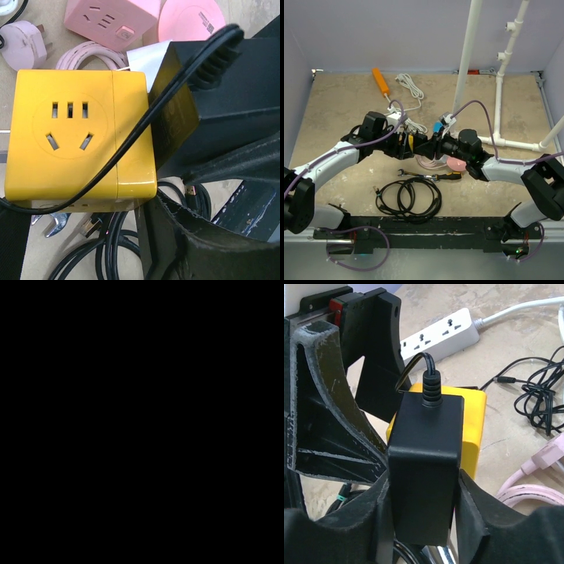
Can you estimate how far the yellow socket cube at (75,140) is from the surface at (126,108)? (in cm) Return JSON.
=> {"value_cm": 2.6}
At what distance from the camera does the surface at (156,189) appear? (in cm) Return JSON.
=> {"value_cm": 10.5}
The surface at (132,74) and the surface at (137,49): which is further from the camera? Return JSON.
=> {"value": "surface at (137,49)"}
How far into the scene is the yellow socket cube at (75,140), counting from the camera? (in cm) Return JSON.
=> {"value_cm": 9.9}
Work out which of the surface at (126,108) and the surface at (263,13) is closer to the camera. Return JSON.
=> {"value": "surface at (126,108)"}
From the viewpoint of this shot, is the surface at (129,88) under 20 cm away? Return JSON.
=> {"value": true}
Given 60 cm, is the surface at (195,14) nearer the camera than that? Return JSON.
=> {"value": true}
